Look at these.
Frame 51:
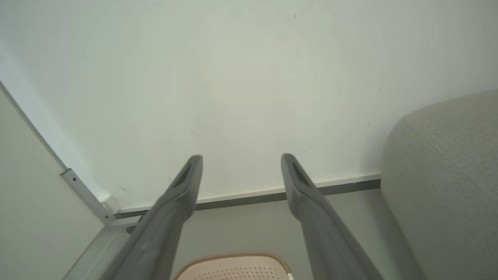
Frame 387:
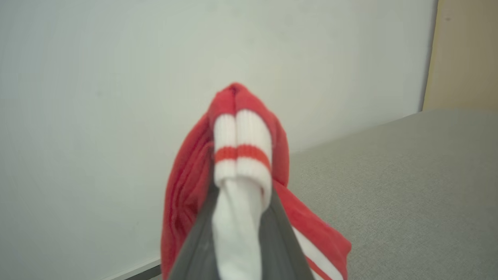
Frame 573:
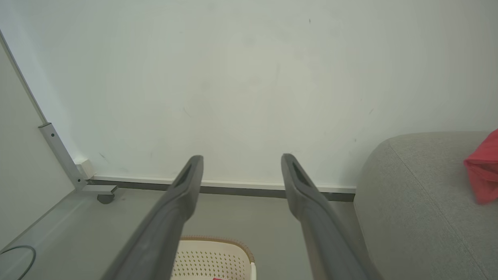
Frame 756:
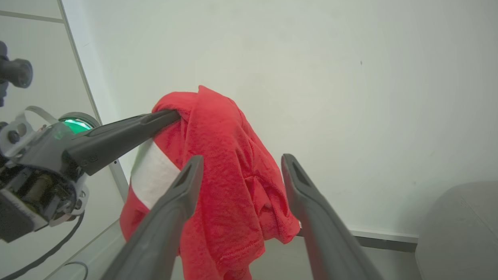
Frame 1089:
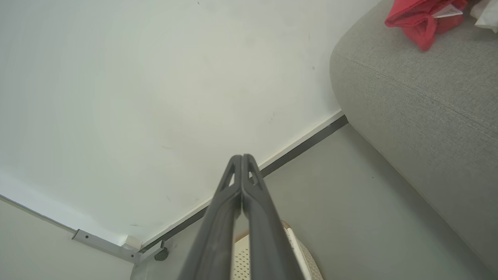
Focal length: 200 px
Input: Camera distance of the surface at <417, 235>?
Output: Approximately 37.5 cm.
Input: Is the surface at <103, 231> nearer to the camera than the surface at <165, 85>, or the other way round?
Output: The surface at <165, 85>.
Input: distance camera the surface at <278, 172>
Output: Approximately 76.1 cm.
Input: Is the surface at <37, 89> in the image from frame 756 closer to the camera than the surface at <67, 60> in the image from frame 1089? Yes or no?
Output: No.
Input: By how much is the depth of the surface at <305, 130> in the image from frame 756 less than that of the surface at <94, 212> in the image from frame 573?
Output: 18.4 cm.
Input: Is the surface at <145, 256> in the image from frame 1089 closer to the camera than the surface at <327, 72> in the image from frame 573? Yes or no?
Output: No.
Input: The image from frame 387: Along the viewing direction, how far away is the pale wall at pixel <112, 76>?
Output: Approximately 43.6 cm.
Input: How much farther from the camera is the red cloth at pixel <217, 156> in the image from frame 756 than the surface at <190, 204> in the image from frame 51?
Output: 5.9 cm.
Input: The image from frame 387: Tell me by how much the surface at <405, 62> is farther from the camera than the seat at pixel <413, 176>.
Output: Approximately 42.5 cm.
